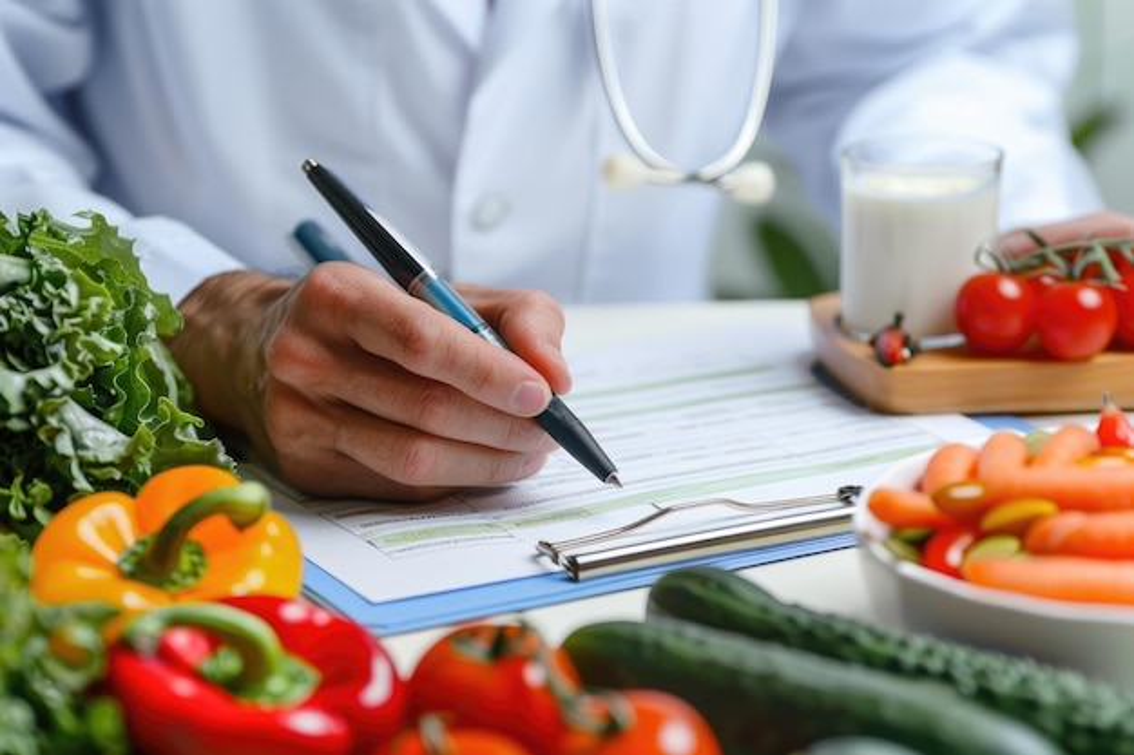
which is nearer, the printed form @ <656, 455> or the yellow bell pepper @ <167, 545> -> the yellow bell pepper
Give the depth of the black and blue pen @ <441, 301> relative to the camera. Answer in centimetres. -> 80 centimetres
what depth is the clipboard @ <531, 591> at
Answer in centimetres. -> 70 centimetres
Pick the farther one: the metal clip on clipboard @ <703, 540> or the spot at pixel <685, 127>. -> the spot at pixel <685, 127>
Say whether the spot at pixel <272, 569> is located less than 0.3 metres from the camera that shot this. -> no
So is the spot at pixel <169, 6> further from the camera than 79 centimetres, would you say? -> yes
